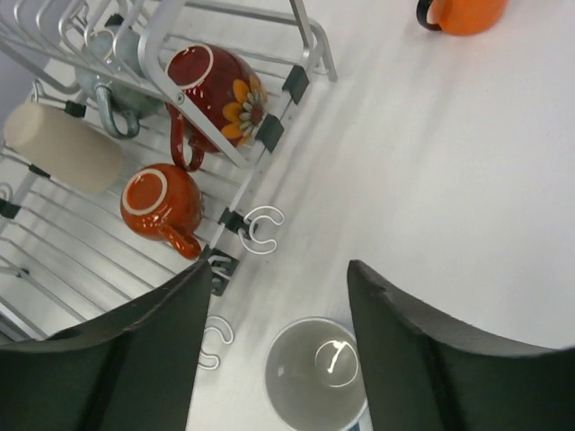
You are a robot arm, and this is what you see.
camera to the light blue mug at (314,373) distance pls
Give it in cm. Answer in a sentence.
The camera's distance to the light blue mug at (314,373) comes out to 33.5 cm.
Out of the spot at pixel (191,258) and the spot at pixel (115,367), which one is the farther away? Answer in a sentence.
Seen from the camera, of the spot at pixel (191,258) and the spot at pixel (115,367) the further one is the spot at pixel (191,258).
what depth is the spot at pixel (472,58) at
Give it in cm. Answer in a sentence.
In camera coordinates, the spot at pixel (472,58) has a depth of 39.9 cm.
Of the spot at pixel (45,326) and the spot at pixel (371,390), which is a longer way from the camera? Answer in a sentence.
When the spot at pixel (45,326) and the spot at pixel (371,390) are compared by camera distance, the farther is the spot at pixel (45,326).
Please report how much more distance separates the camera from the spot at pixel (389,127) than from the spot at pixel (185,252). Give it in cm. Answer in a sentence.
Measured from the camera, the spot at pixel (389,127) sits behind the spot at pixel (185,252) by 5.5 cm.
